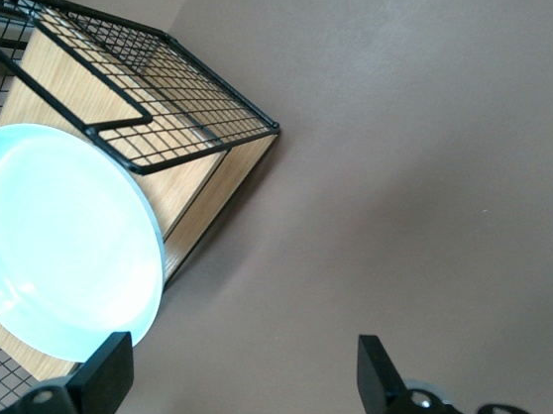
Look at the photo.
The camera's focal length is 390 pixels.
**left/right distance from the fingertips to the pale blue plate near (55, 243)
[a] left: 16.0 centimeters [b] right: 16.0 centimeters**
[a] left: 16.0 centimeters

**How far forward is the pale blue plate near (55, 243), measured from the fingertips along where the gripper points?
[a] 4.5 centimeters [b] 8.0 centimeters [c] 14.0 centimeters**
[c] 14.0 centimeters

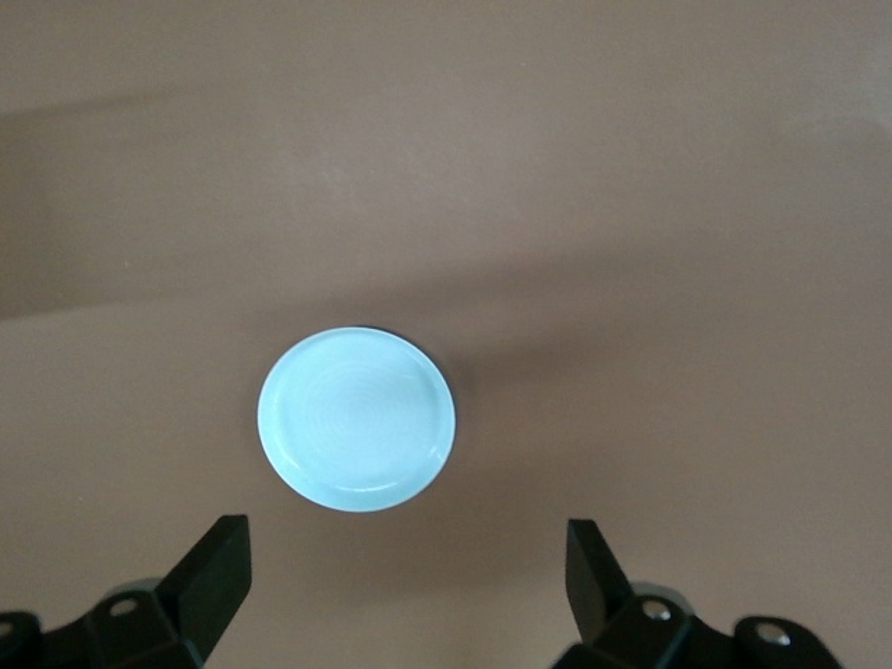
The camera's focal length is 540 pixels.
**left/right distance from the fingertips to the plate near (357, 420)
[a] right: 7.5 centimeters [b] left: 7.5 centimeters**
[b] left: 7.5 centimeters

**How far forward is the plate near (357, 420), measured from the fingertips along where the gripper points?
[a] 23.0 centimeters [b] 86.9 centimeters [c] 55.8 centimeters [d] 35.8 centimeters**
[d] 35.8 centimeters

